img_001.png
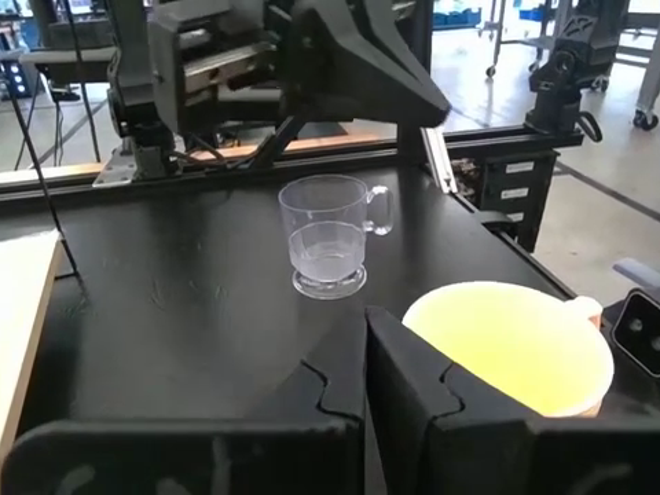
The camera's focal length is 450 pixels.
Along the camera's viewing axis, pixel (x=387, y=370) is 80mm out.
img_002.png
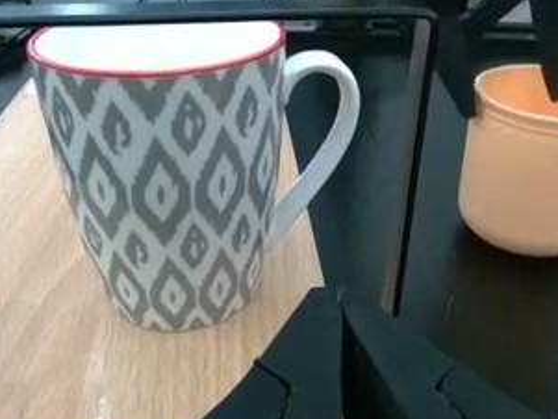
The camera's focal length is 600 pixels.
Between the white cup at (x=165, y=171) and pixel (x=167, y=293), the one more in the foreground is the white cup at (x=165, y=171).
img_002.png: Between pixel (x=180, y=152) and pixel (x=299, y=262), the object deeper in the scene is pixel (x=299, y=262).
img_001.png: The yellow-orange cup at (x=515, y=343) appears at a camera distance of 215mm.
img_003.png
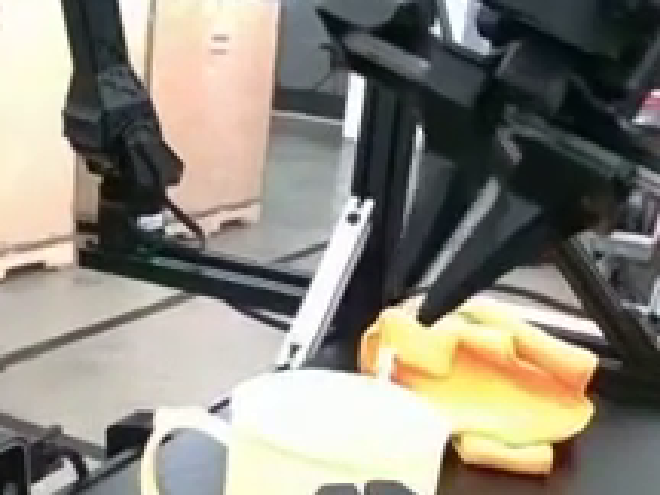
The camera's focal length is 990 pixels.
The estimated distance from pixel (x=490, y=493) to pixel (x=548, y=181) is 242mm.
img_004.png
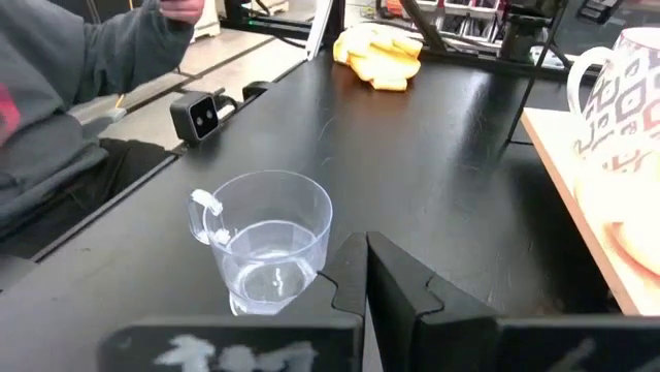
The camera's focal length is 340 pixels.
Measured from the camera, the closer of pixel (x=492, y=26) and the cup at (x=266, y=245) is the cup at (x=266, y=245).
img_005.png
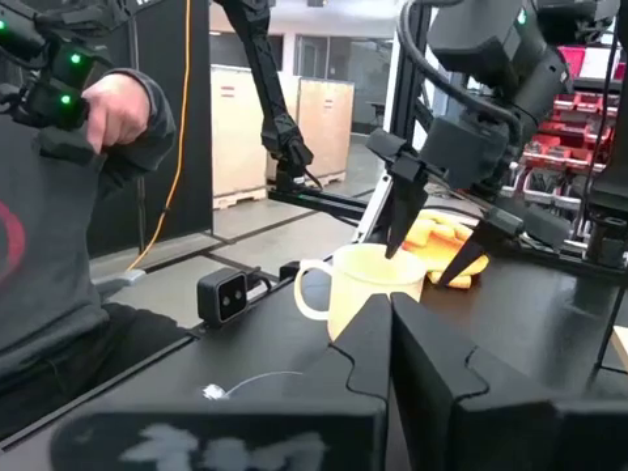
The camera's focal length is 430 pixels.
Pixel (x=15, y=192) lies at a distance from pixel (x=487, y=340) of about 650mm.
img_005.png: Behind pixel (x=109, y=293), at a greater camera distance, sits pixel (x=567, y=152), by 1086mm.
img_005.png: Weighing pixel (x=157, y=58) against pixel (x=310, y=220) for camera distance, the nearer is pixel (x=157, y=58).
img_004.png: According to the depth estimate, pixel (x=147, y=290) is 236mm from the camera.
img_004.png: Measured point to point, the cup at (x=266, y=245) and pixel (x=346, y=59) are 395mm apart.
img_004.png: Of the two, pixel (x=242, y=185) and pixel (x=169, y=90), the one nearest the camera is pixel (x=242, y=185).
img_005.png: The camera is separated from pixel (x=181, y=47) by 2620mm.
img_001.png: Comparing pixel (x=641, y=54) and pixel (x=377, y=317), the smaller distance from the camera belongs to pixel (x=377, y=317).
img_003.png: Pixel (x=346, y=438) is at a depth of 368mm.
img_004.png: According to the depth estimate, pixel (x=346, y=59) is 530mm from the camera.
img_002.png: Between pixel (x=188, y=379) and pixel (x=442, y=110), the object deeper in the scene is pixel (x=442, y=110).
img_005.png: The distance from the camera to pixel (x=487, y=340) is 439mm.
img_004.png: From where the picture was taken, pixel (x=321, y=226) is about 208mm away.
